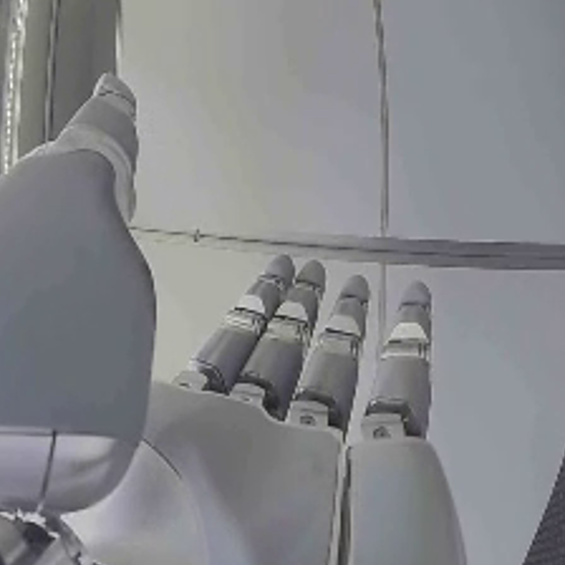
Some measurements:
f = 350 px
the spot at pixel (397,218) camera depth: 867 millimetres
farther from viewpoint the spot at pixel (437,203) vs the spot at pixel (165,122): The spot at pixel (165,122)
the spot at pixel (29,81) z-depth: 1225 millimetres
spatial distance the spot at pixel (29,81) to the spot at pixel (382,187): 1631 millimetres
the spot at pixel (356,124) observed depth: 846 millimetres
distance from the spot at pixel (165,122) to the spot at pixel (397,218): 717 millimetres
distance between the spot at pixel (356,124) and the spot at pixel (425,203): 231 millimetres
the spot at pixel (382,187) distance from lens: 859 millimetres
